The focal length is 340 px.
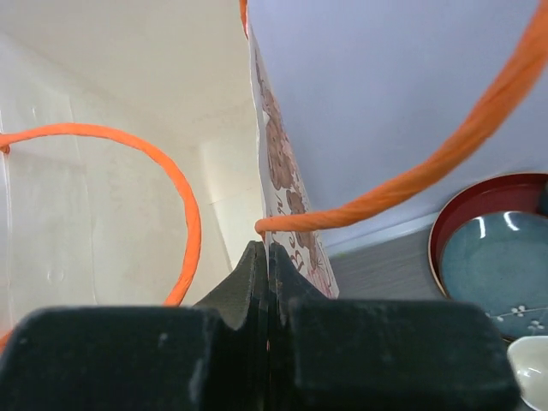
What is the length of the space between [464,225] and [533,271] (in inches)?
4.71

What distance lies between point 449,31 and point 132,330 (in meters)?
0.470

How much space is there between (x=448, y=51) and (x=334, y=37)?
0.146 meters

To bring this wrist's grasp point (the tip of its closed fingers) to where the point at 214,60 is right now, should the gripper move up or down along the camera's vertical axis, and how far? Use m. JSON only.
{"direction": "up", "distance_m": 0.163}

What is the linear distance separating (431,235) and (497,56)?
295 millimetres

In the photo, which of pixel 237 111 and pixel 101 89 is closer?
pixel 101 89

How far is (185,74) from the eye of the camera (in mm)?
340

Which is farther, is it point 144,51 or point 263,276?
point 144,51

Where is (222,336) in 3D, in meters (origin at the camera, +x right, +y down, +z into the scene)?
(-0.006, 0.016, 0.040)

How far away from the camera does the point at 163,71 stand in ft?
1.092

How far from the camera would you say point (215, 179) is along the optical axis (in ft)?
1.382

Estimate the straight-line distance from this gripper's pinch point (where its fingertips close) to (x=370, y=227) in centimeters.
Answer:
55.9

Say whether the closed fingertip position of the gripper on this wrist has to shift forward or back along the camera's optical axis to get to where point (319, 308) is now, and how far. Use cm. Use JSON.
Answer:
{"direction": "back", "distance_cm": 11.5}

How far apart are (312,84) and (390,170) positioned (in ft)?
0.717

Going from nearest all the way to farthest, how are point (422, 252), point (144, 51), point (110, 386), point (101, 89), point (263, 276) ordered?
point (110, 386) < point (263, 276) < point (144, 51) < point (101, 89) < point (422, 252)

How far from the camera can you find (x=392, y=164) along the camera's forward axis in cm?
54.9

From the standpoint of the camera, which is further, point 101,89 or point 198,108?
point 198,108

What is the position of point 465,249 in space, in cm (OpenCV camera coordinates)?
(32.5, 7.2, 56.8)

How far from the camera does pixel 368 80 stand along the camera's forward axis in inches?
16.87

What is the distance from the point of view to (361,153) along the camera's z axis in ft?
1.717

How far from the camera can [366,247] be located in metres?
0.673

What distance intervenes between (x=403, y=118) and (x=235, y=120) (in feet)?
0.804

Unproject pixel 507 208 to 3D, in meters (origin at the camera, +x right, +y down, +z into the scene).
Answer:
(0.407, 0.002, 0.583)

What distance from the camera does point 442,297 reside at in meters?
0.558

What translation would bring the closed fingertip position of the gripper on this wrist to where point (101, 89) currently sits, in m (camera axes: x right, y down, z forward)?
(-0.170, -0.136, 0.184)

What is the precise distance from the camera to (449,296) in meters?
0.526

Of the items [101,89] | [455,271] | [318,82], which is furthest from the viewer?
[455,271]
